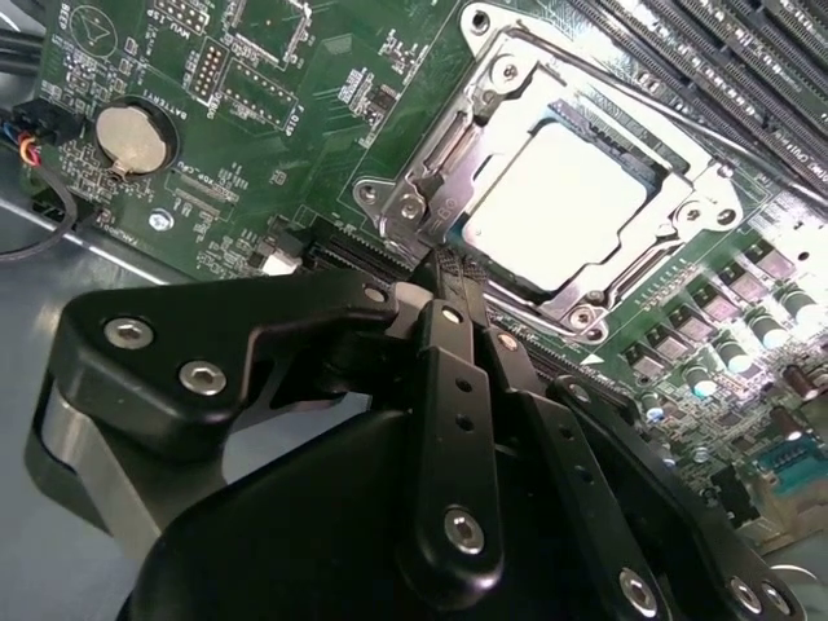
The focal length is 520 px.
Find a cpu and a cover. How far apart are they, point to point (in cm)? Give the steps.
Cpu: pixel (551, 205), depth ≈ 14.8 cm
Cover: pixel (672, 221), depth ≈ 15.2 cm
Offset in the image plane ≈ 3.7 cm
Depth offset = 15.2 − 14.8 = 0.4 cm
Total distance = √(offset in the image plane² + depth offset²) = √(3.7² + 0.4²) = 3.7 cm
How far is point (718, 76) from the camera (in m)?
0.132
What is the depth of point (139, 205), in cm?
16.5
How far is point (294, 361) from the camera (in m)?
0.104
